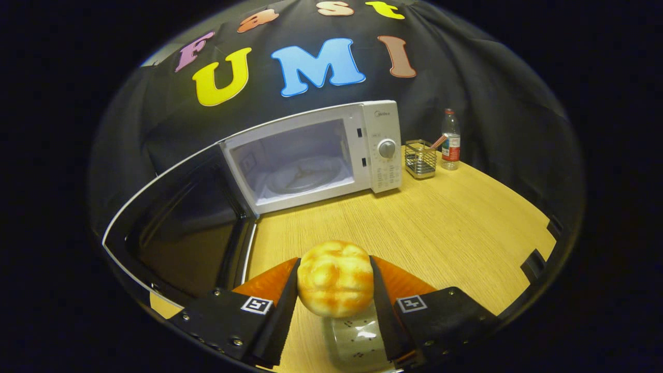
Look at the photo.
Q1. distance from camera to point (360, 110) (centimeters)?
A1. 29.5 cm

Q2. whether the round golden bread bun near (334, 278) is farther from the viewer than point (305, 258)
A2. No

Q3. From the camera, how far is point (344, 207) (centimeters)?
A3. 38.4 cm

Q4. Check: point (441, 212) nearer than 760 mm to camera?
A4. Yes

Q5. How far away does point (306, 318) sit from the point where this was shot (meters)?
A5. 0.173 m

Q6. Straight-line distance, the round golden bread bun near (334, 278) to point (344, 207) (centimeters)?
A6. 28.6 cm

